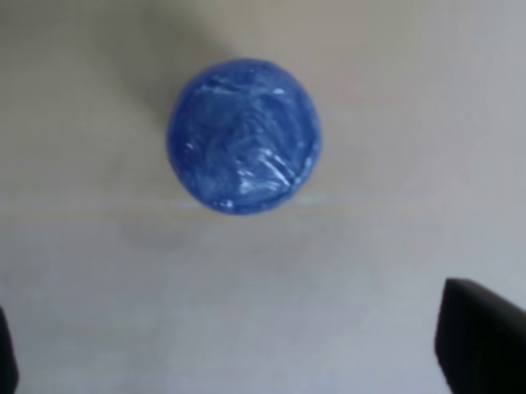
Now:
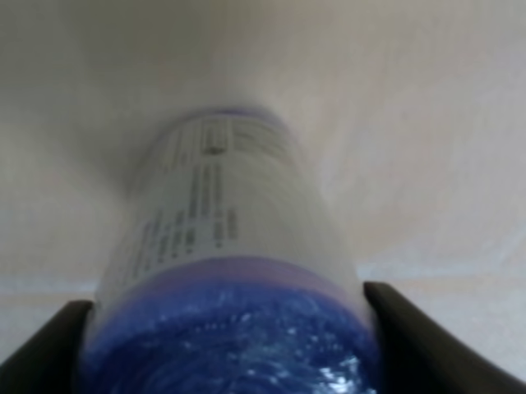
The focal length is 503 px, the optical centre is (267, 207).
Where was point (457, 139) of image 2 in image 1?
[388, 103]
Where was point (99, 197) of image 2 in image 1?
[157, 141]
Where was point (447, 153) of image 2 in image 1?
[383, 113]
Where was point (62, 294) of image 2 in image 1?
[122, 215]
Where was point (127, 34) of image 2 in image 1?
[185, 32]
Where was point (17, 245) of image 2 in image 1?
[96, 176]
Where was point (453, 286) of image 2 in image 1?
[393, 211]
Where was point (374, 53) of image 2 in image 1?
[334, 47]
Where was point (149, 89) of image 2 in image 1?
[195, 67]
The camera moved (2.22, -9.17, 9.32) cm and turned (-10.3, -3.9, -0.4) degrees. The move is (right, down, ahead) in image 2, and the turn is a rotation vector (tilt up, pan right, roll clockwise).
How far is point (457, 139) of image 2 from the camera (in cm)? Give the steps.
Same point in image 1: (388, 103)
Lens distortion: small
With the camera's turn undone = (388, 103) rotated by (10.3, 3.9, 0.4) degrees = (434, 2)
Shift in y = 2 - 139 = -137 px
Pixels from centre = 2 - 207 = -205 px
Depth = (focal length · move down - pixels from centre · move ahead) / shift = (503 · (-9.17) - (-205) · 9.32) / (-137) = (-4612.51 - (-1910.6)) / (-137) = -2701.91 / (-137) = 19.7 cm
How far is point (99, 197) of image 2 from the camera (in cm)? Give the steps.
Same point in image 1: (157, 141)
Lens distortion: small
With the camera's turn undone = (157, 141) rotated by (10.3, 3.9, 0.4) degrees = (190, 47)
Shift in y = 47 - 197 = -150 px
Pixels from centre = 47 - 207 = -160 px
Depth = (focal length · move down - pixels from centre · move ahead) / shift = (503 · (-9.17) - (-160) · 9.32) / (-150) = (-4612.51 - (-1491.2)) / (-150) = -3121.31 / (-150) = 20.8 cm
